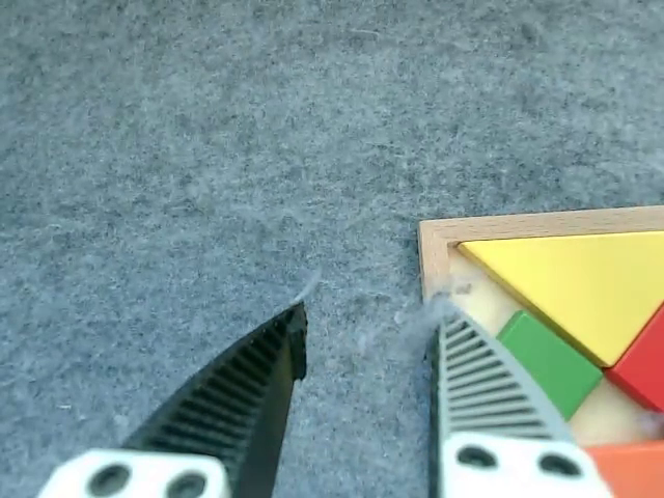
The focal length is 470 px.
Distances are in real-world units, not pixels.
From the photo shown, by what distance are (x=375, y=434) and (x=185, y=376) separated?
75 mm

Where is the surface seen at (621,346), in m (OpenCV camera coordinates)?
(0.103, 0.034, 0.166)

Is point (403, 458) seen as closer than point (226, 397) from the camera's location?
No

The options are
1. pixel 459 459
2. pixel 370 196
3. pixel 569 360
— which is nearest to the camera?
pixel 459 459

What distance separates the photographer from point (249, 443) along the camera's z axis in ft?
0.279

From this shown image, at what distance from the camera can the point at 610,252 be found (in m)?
0.173

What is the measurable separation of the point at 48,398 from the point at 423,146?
0.587ft

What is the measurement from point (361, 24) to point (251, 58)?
0.051 metres

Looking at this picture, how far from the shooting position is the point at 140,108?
0.672ft

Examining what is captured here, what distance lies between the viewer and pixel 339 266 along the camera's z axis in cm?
18.7

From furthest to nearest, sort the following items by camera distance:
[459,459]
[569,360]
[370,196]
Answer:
[370,196], [569,360], [459,459]

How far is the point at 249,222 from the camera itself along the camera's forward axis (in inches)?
7.57

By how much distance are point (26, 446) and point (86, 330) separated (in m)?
0.048

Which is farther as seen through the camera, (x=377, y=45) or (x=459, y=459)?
(x=377, y=45)

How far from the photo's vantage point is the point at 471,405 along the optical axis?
89 mm

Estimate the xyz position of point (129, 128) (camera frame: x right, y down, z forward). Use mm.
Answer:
(-87, -52, 203)

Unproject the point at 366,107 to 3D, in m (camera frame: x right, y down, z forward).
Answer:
(0.015, -0.060, 0.200)

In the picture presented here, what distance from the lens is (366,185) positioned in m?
0.193

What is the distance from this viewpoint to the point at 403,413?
0.174 metres

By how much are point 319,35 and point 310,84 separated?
0.078 ft

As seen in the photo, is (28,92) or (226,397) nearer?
(226,397)

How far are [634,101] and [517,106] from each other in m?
0.048

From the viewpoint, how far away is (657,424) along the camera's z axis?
0.164 m
